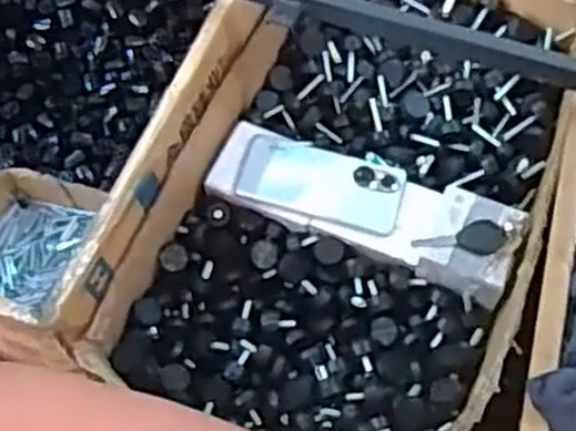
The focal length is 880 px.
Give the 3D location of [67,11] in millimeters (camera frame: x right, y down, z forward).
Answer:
(-251, -232, 992)

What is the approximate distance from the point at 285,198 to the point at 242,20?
181 mm

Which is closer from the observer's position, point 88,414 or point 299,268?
point 88,414

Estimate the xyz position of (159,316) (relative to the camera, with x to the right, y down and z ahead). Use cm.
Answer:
(-12.2, 9.5, 84.1)

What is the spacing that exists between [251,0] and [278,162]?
164 mm

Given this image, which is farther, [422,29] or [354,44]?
[354,44]

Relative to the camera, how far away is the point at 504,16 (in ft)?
3.182

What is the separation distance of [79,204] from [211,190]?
0.131m

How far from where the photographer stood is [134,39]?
0.989 metres

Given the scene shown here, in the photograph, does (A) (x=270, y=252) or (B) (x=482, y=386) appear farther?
(A) (x=270, y=252)

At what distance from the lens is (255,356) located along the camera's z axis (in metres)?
0.824

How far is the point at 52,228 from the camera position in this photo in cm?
89.8

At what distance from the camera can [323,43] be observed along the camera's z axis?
3.196 ft

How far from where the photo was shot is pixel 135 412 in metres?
0.398

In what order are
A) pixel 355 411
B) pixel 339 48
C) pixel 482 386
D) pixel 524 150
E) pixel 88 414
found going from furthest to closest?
pixel 339 48 → pixel 524 150 → pixel 355 411 → pixel 482 386 → pixel 88 414

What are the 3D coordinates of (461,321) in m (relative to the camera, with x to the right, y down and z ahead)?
(0.160, 0.098, 0.824)

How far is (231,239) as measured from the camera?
869mm

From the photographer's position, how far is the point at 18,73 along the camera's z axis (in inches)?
38.20

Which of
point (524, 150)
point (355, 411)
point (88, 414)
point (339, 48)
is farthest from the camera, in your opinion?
point (339, 48)

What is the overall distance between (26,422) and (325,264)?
0.496 m

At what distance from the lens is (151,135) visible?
2.584 feet

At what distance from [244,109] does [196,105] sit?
10.4 cm

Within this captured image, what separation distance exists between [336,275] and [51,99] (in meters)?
0.372
